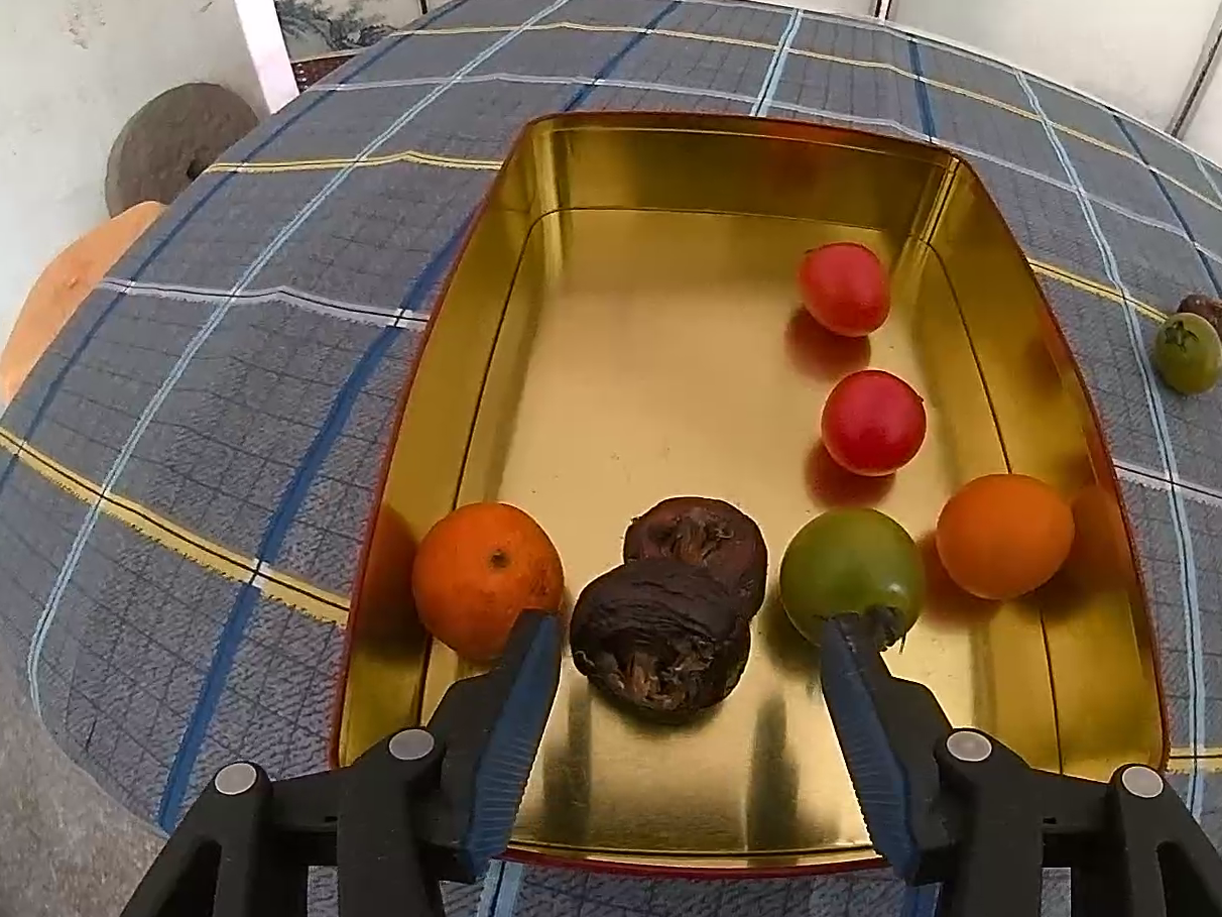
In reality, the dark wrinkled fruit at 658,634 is 4 centimeters wide.
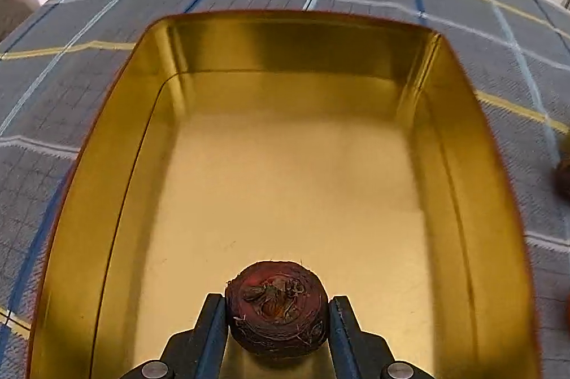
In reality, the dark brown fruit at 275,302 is 3 centimeters wide.
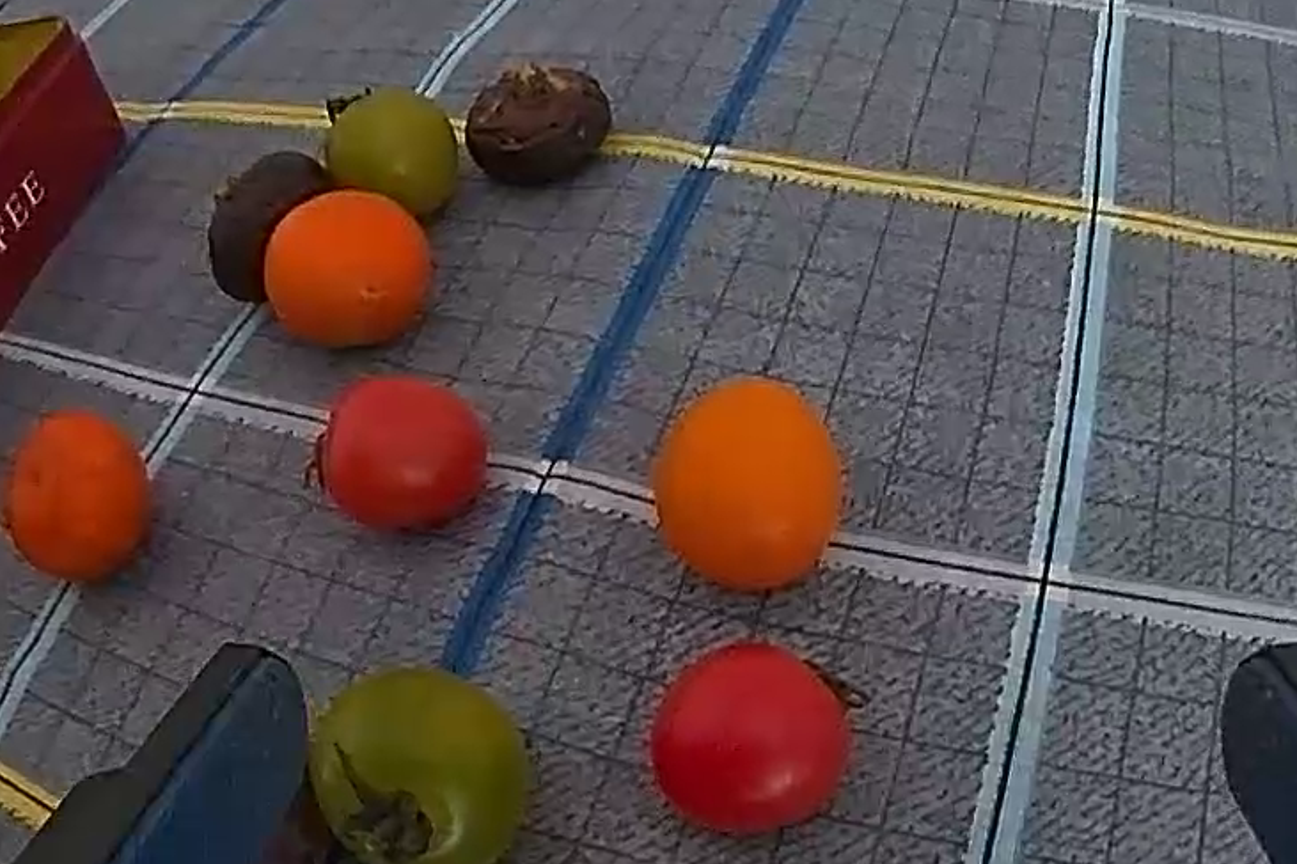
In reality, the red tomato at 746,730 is 3 centimeters wide.
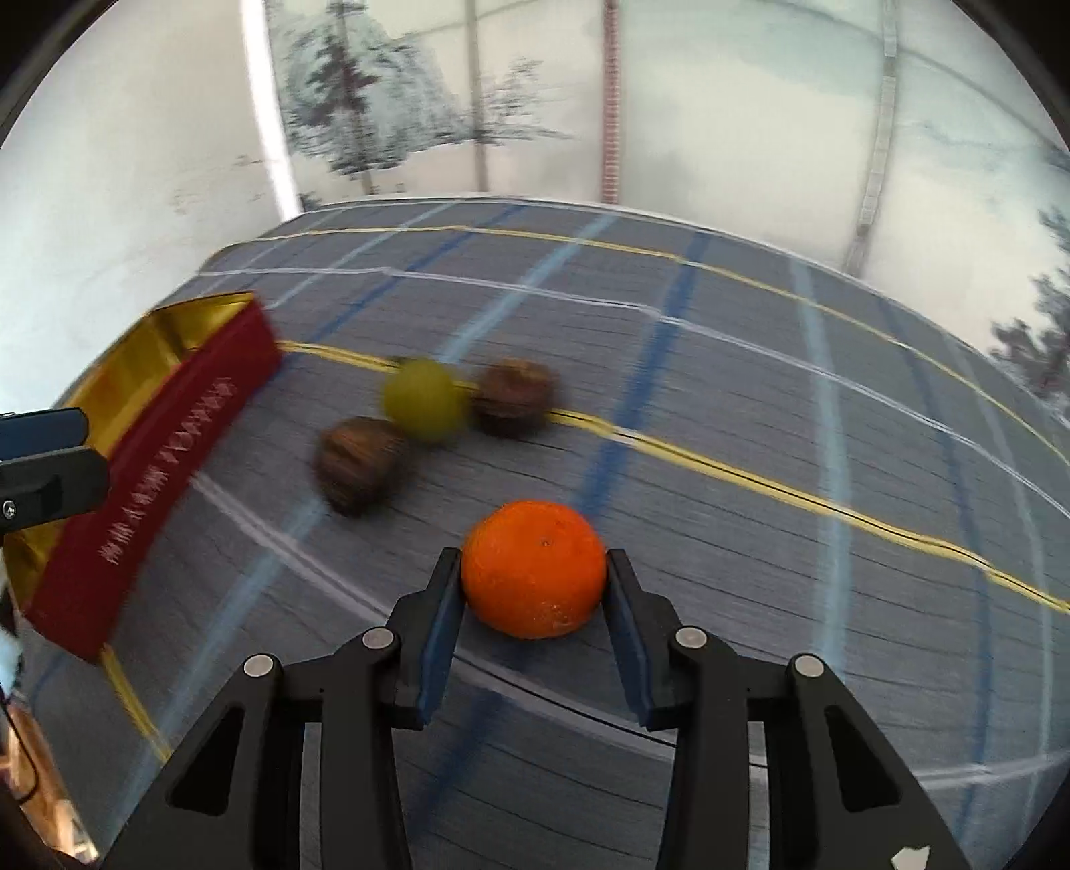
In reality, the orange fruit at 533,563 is 4 centimeters wide.
